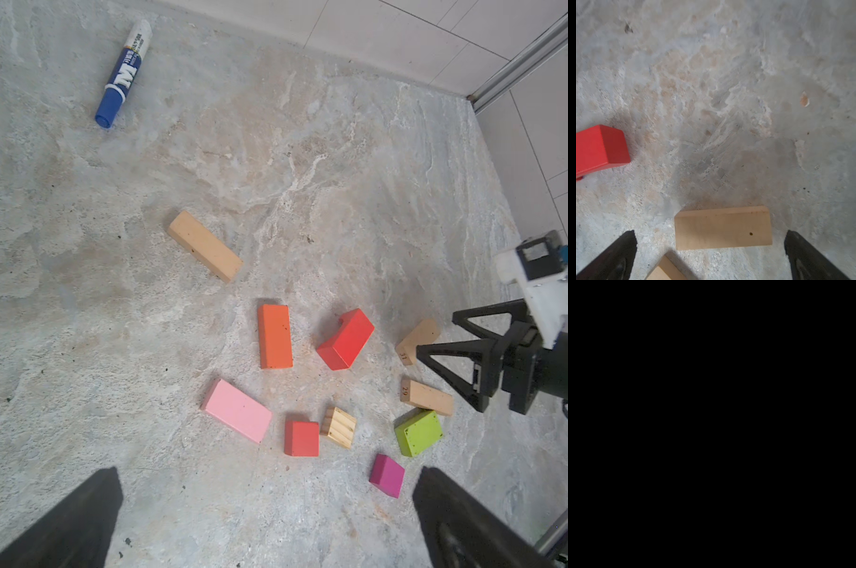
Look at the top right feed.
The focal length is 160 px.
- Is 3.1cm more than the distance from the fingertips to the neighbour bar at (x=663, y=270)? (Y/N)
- N
